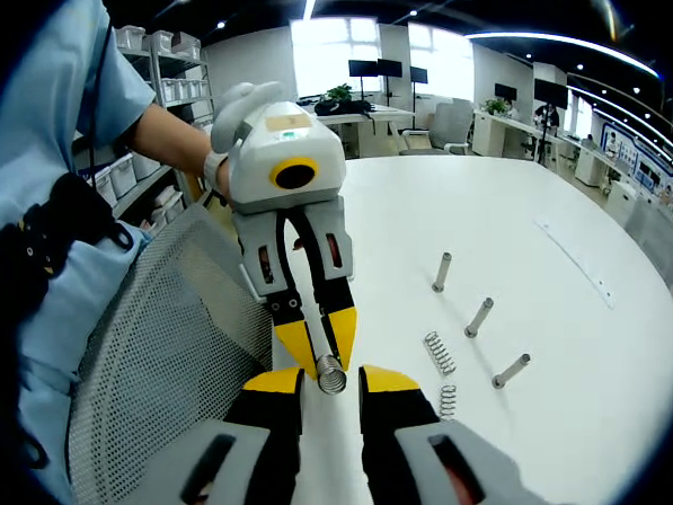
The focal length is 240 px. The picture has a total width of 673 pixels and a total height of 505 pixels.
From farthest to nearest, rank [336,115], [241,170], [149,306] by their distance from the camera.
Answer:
[336,115], [149,306], [241,170]

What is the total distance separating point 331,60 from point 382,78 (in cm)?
103.2

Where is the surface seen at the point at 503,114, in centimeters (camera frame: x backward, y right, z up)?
(-289.5, 299.3, 247.7)

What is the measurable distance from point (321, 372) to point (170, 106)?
2515 mm

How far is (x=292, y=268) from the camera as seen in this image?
356 mm

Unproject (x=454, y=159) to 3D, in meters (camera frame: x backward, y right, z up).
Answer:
(-0.730, 0.427, 0.336)

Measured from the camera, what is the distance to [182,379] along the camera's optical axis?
16.8 cm

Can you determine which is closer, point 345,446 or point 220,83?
point 345,446

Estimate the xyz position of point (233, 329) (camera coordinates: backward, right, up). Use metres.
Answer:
(-0.272, -0.132, -0.099)

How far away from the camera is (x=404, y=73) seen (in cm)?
356.6

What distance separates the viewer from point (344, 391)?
21.0 centimetres

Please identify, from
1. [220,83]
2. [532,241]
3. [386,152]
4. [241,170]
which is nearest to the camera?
[241,170]

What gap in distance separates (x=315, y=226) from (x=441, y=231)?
31.4 cm

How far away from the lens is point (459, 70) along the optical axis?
11.288 feet

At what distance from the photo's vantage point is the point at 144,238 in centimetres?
20.2

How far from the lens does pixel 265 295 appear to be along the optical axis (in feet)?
0.504

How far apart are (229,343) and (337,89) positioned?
3144mm

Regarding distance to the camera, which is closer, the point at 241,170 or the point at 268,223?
the point at 241,170

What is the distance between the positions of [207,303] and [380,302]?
217 millimetres

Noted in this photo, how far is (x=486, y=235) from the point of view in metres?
0.387

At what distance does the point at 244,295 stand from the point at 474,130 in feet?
13.982

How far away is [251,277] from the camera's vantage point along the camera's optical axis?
15.4 cm
